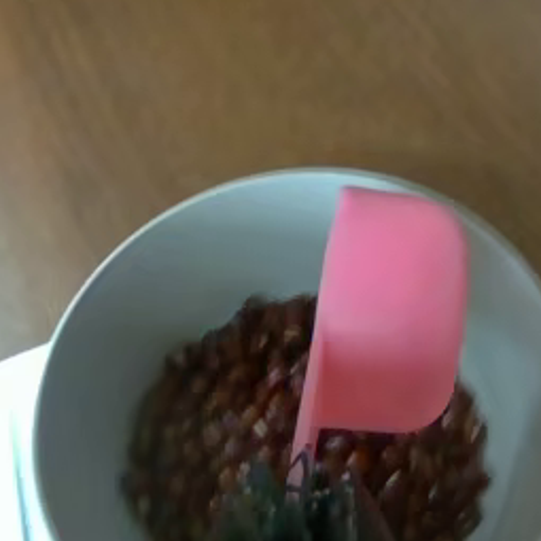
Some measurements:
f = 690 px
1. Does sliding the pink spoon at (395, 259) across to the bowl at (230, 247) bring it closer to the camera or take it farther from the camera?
farther
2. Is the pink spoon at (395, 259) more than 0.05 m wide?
nope
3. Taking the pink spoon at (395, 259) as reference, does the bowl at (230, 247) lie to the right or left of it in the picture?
left
